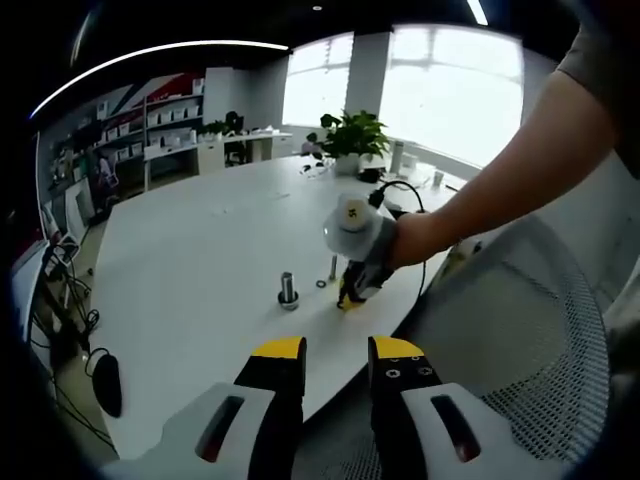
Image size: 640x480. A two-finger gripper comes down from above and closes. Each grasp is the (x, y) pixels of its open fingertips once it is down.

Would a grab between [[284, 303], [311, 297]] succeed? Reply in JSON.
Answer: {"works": false, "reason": "misses"}

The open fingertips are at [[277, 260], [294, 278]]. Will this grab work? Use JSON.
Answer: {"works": false, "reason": "misses"}

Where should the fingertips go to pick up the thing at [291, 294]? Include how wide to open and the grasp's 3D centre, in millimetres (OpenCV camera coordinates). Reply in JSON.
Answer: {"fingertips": [[271, 290], [303, 286]], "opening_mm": 52, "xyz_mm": [-78, 73, 334]}

